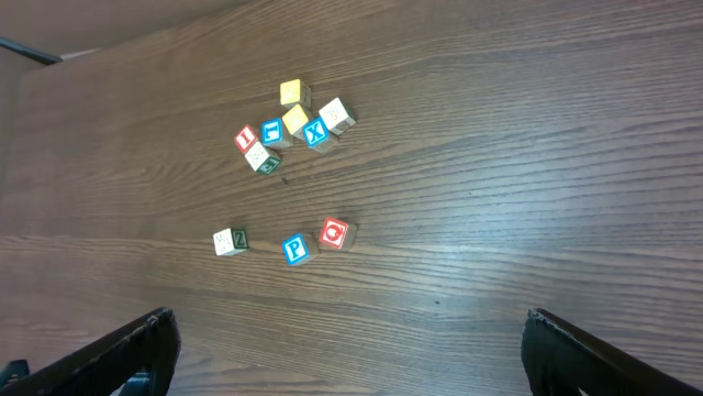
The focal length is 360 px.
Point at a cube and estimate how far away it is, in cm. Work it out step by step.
Pixel: (231, 238)
Edges: (214, 244), (247, 239)
Size in the image = sqrt((247 - 214)^2 + (244 - 239)^2) = 33 px
Physical size: about 4.3 cm
Distance = focal length * physical size / size in the image = 360 * 4.3 / 33 = 46.9 cm
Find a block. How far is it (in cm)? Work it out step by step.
Pixel: (301, 252)
Edges: (293, 235), (306, 262)
Size in the image = sqrt((306 - 293)^2 + (262 - 235)^2) = 30 px
Physical size: about 3.6 cm
Distance = focal length * physical size / size in the image = 360 * 3.6 / 30 = 43.2 cm
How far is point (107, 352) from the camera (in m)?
0.07
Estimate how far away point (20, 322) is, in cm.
69.8
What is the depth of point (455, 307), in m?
0.37
